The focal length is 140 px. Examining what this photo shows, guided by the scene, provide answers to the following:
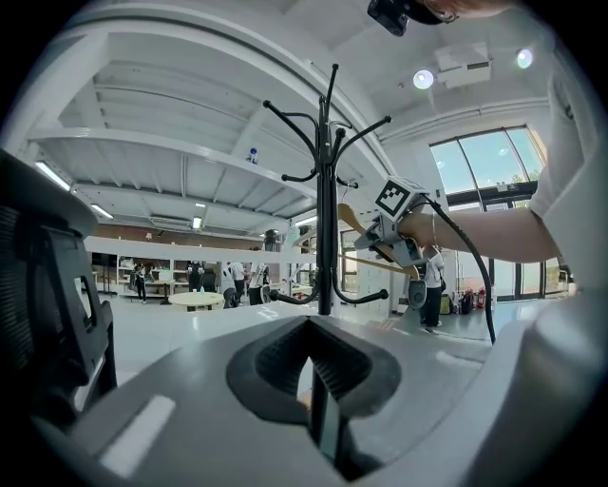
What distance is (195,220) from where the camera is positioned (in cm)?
315.8

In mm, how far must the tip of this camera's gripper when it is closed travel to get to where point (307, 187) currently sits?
837

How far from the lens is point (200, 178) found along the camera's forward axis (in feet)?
2.125

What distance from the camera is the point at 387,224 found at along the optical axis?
252 mm

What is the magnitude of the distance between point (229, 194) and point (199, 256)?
0.611m

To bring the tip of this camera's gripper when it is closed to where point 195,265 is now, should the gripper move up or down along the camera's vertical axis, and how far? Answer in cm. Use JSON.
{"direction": "down", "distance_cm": 48.1}

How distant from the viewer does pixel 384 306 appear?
313.0 centimetres

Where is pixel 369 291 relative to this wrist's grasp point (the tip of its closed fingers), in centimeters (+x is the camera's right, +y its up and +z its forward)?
(164.9, -121.9, 334.6)

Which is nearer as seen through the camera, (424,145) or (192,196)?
(192,196)

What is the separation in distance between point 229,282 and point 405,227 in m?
4.913

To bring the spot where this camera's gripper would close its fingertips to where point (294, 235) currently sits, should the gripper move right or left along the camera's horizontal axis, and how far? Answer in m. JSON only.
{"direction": "left", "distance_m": 0.068}

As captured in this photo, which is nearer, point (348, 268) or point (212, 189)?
point (212, 189)

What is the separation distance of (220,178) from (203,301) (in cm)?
211.9

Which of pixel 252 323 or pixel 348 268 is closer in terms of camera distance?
pixel 252 323

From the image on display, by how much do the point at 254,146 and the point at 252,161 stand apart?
4.025ft

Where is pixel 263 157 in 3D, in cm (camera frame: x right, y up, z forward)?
(-59.8, 122.3, 183.2)

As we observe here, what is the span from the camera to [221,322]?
2.481 ft

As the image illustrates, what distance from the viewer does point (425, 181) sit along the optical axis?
288.3 centimetres

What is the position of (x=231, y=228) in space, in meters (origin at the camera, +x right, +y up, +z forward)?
(-2.390, 0.454, 4.310)

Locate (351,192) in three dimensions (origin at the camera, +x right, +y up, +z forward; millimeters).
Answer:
(884, 977, 2631)

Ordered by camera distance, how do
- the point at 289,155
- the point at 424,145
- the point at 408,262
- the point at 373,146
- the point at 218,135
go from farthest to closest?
the point at 424,145
the point at 289,155
the point at 373,146
the point at 218,135
the point at 408,262

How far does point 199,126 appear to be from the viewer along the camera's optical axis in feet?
3.710

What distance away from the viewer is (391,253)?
0.268 m

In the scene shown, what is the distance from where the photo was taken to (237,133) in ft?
4.428

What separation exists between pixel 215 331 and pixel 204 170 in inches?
33.15

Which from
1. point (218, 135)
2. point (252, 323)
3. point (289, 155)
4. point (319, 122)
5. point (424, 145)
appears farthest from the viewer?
point (424, 145)

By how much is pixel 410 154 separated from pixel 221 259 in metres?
4.866
